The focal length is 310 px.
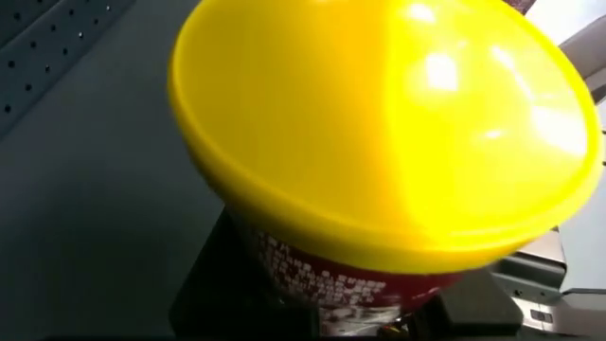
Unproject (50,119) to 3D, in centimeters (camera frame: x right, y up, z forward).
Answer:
(-21.4, 4.9, 26.3)

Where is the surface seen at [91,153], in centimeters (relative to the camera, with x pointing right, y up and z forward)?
(-17.1, 1.9, 25.2)

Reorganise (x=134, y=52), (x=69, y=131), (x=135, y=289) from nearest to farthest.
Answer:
1. (x=135, y=289)
2. (x=69, y=131)
3. (x=134, y=52)

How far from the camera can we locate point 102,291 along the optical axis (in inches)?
8.09

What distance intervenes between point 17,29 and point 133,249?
19.6cm

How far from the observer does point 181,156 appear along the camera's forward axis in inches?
10.40

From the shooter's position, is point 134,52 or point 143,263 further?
point 134,52

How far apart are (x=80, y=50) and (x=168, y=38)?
8.4cm

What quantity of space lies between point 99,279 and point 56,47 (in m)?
0.217

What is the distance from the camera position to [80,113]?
0.272 metres

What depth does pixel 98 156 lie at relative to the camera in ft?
0.824

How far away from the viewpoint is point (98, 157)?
251 millimetres

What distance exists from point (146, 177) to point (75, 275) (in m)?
0.082

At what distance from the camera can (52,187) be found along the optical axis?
0.763 feet

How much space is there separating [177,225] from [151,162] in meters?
0.062

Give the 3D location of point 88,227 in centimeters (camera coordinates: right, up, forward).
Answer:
(-15.4, -3.6, 22.3)

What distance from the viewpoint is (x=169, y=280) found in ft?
0.708

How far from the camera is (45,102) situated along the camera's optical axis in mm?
272

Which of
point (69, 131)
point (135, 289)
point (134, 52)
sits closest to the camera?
point (135, 289)

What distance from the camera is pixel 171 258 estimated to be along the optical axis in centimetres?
22.4

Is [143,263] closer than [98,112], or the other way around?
[143,263]

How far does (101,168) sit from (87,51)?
15.0 centimetres

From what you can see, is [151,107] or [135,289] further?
[151,107]
